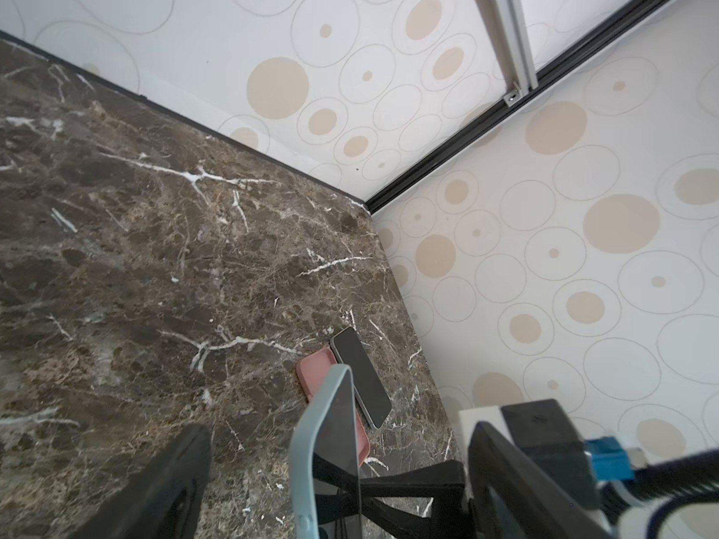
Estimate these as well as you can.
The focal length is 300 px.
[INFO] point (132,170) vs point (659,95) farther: Point (659,95).
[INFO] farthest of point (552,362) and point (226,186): Point (552,362).
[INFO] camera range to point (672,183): 57.2 centimetres.
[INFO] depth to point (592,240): 62.6 centimetres.
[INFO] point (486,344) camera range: 71.6 centimetres.
